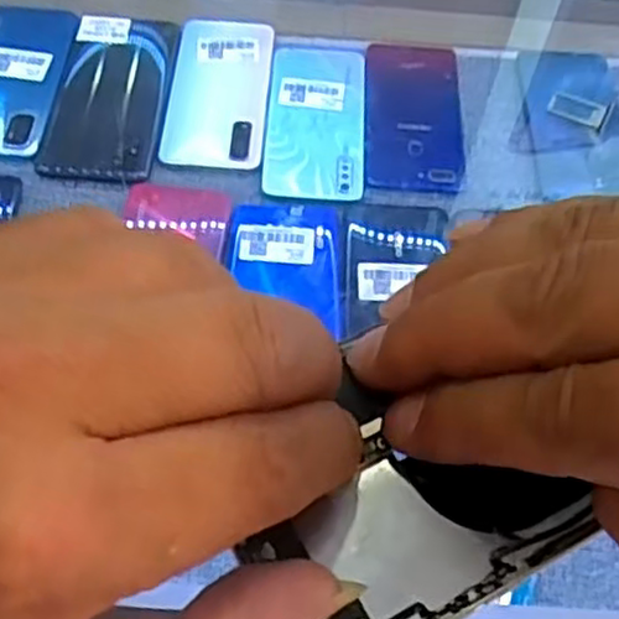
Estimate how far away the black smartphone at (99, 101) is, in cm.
64.4
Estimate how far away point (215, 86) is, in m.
0.646
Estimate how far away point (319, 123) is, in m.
0.632
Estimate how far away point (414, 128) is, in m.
0.642
